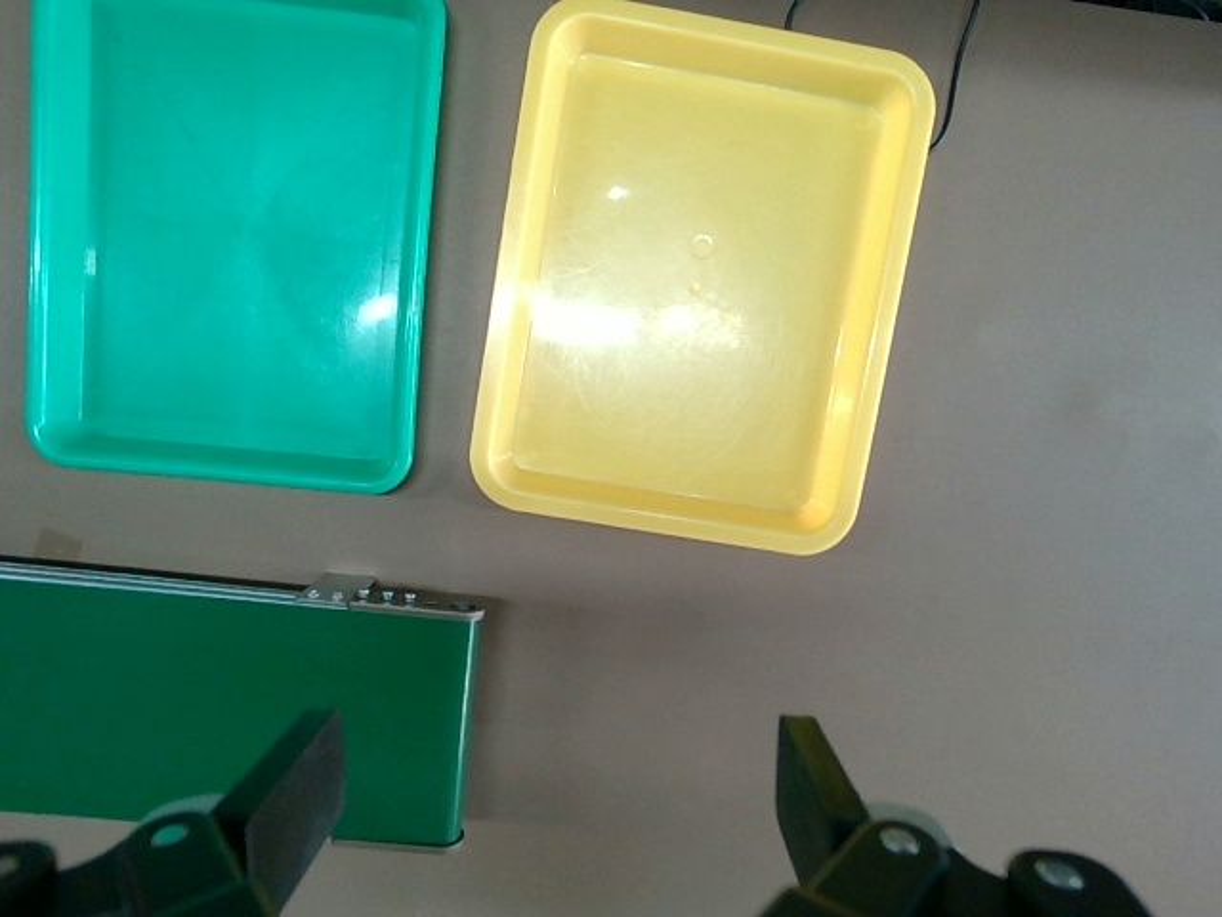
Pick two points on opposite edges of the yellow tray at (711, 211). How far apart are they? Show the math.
Actual size ≈ 26.0 cm
Opposite edges: (504, 244), (893, 309)
Apparent size = √((893 − 504)² + (309 − 244)²) = 394 px
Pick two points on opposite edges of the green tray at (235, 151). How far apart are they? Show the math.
Actual size ≈ 25.2 cm
Opposite edges: (31, 241), (425, 246)
Apparent size = √((425 − 31)² + (246 − 241)²) = 394 px
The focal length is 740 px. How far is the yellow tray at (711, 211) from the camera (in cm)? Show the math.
Distance = focal length × actual size ÷ apparent size = 740 × 26.0 ÷ 394 = 48.8 cm
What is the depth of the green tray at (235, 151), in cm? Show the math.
Distance = focal length × actual size ÷ apparent size = 740 × 25.2 ÷ 394 = 47.3 cm
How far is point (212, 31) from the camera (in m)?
0.484
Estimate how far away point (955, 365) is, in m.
0.523
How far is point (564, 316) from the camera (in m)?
0.509
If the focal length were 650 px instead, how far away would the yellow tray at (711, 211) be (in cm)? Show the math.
Distance = focal length × actual size ÷ apparent size = 650 × 26.0 ÷ 394 = 42.9 cm
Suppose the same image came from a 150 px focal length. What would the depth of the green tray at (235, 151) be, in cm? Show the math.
Distance = focal length × actual size ÷ apparent size = 150 × 25.2 ÷ 394 = 9.6 cm
